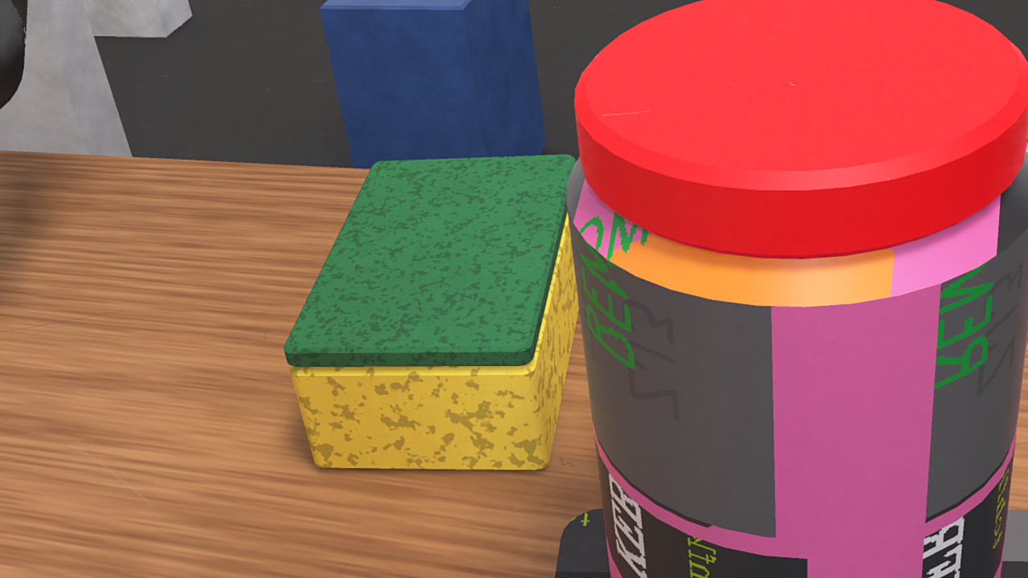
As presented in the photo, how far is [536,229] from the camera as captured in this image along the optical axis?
0.362m

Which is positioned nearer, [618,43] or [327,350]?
[618,43]

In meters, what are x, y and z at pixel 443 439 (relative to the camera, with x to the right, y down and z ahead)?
(-0.018, 0.038, 0.339)

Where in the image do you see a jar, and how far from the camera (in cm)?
(804, 288), 19.6 cm

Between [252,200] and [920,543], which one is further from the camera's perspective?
[252,200]

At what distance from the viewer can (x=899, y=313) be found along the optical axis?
0.647 ft

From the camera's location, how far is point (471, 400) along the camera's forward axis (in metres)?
0.330

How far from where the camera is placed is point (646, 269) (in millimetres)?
207

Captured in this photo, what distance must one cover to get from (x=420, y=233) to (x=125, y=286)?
0.423ft

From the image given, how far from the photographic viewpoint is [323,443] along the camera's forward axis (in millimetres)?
346

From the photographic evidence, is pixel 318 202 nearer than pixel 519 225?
No

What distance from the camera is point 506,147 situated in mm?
2032

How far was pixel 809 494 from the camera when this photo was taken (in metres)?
0.216

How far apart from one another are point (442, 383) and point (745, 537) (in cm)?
11.9

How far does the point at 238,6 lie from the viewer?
9.670 feet

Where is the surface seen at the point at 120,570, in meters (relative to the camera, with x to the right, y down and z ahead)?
(-0.098, 0.070, 0.331)

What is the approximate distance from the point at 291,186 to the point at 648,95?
0.292 meters

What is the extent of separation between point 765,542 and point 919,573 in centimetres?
2.9
